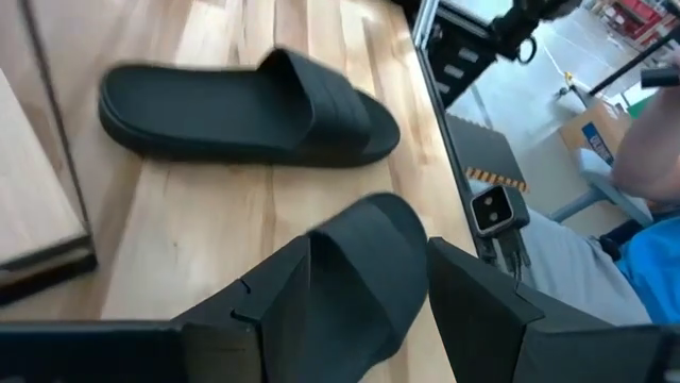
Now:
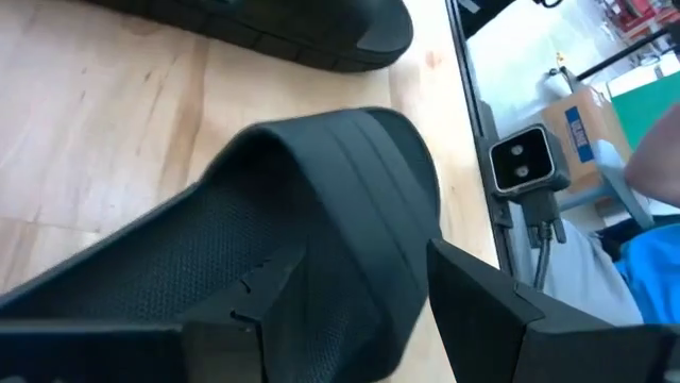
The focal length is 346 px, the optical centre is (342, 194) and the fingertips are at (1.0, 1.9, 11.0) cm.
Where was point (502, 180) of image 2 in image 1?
[481, 224]
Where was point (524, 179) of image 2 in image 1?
[495, 222]
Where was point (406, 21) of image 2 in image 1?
[394, 127]
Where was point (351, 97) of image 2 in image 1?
[363, 182]
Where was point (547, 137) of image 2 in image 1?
[507, 191]
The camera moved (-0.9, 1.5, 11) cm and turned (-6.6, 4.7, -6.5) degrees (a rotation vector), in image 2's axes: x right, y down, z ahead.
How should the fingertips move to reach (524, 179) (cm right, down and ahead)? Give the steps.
Same point in image 1: (495, 222)
Lens distortion: small
Without the rotation = (495, 222) rotated by (6.6, -4.7, 6.5) degrees = (460, 197)
Shift in x = 460 - 524 = -64 px
Pixels from centre = 460 - 342 = 118 px
Depth = (focal length * move right - pixels from centre * move ahead) / shift = (346 * (-0.9) - 118 * 11) / (-64) = (-311.4 - 1298) / (-64) = -1609.4 / (-64) = 25.1 cm
Right of the camera = (x - centre x) * depth / focal length = (524 - 342) * 25.1 / 346 = 13.2 cm
Down from the camera = (y - centre y) * depth / focal length = (179 - 194) * 25.1 / 346 = -1.1 cm
From the fingertips = (right, down, depth) - fingertips = (13.2, -1.1, 25.1) - (1.0, 1.9, 11.0) = (12.2, -3.0, 14.1) cm
Between the fingers? no
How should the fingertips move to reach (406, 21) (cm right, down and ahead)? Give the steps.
Same point in image 1: (394, 127)
Lens distortion: small
Without the rotation = (394, 127) rotated by (6.6, -4.7, 6.5) degrees = (376, 90)
Shift in y = 90 - 21 = 69 px
Pixels from centre = 90 - 194 = -104 px
Depth = (focal length * move down - pixels from centre * move ahead) / shift = (346 * 1.5 - (-104) * 11) / 69 = (519 - (-1144)) / 69 = 1663 / 69 = 24.1 cm
Right of the camera = (x - centre x) * depth / focal length = (406 - 342) * 24.1 / 346 = 4.5 cm
Down from the camera = (y - centre y) * depth / focal length = (21 - 194) * 24.1 / 346 = -12.1 cm
From the fingertips = (right, down, depth) - fingertips = (4.5, -12.1, 24.1) - (1.0, 1.9, 11.0) = (3.5, -14.0, 13.1) cm
Between the fingers? no
